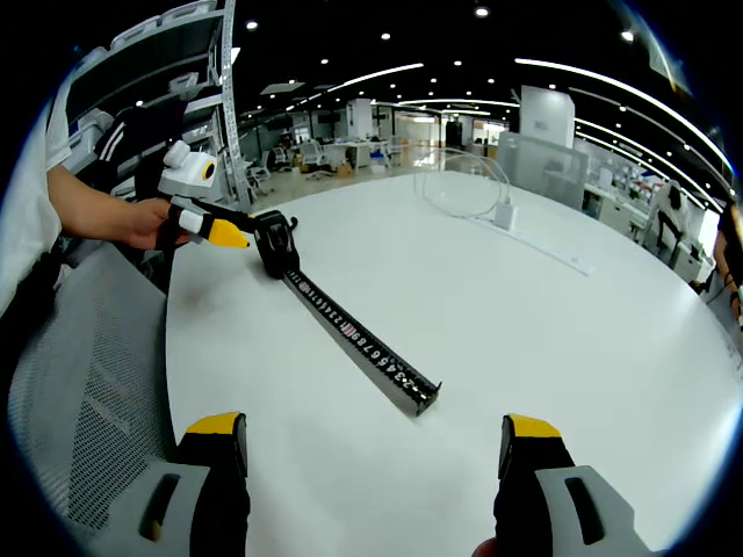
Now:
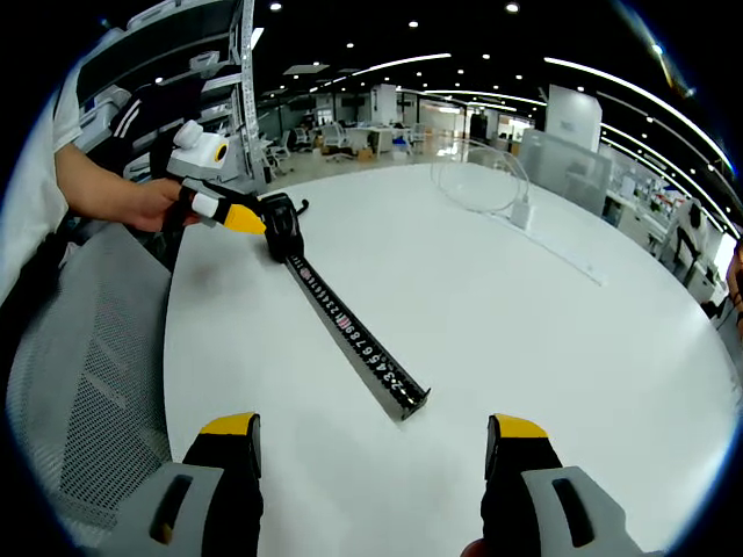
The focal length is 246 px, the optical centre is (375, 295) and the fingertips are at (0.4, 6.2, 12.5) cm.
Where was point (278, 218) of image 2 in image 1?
[273, 235]
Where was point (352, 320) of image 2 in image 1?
[357, 328]
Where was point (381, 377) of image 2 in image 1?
[392, 378]
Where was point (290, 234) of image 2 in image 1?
[286, 250]
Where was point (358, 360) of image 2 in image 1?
[367, 364]
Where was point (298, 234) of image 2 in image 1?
[294, 250]
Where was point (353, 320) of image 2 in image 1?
[358, 328]
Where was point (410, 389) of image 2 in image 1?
[422, 386]
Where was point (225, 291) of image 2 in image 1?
[224, 309]
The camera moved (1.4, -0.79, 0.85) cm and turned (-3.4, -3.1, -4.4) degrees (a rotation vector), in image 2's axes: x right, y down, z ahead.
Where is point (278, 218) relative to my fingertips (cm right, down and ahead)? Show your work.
In image 1: (273, 235)
Lens distortion: too large to triangulate
Depth by eye ≈ 29.2 cm
Right of the camera ≈ -12.7 cm
Down from the camera ≈ -10.0 cm
Offset = (right, down, depth) - fingertips = (-12.7, -10.0, 29.2) - (0.4, 6.2, 12.5) = (-13.1, -16.2, 16.7) cm
Between the fingers? no
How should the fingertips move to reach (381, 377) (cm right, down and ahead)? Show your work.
In image 1: (392, 378)
Lens distortion: small
With the camera's turn undone = (392, 378) rotated by (3.4, 3.1, 4.4) degrees = (399, 364)
Disparity in x = 399 - 381 = 18 px
Pixels from centre = 399 - 375 = 24 px
Depth = (focal length × move right - pixels from centre × move ahead) / disparity = (246 × 1.4 - 24 × 0.85) / 18 = (344.4 - 20.4) / 18 = 324 / 18 = 18.0 cm
Right of the camera ≈ 0.4 cm
Down from the camera ≈ 6.3 cm
Offset = (right, down, depth) - fingertips = (0.4, 6.3, 18.0) - (0.4, 6.2, 12.5) = (0.0, 0.1, 5.5) cm
Between the fingers? no
